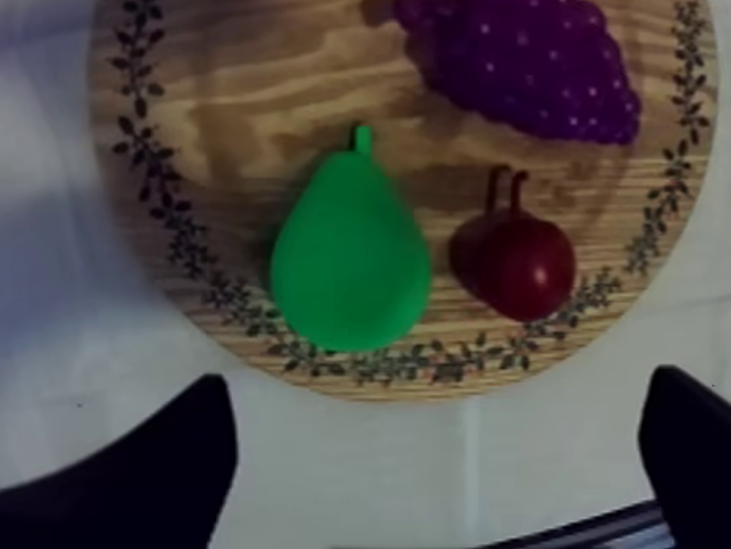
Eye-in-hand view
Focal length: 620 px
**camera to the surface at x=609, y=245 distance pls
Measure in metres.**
0.322 metres

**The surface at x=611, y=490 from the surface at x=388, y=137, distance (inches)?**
10.8 inches

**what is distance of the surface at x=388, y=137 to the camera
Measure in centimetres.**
29.8 centimetres

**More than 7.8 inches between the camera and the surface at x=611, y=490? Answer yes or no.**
yes

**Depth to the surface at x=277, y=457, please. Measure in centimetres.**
33.1 centimetres

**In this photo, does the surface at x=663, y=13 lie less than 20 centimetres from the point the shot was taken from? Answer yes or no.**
no

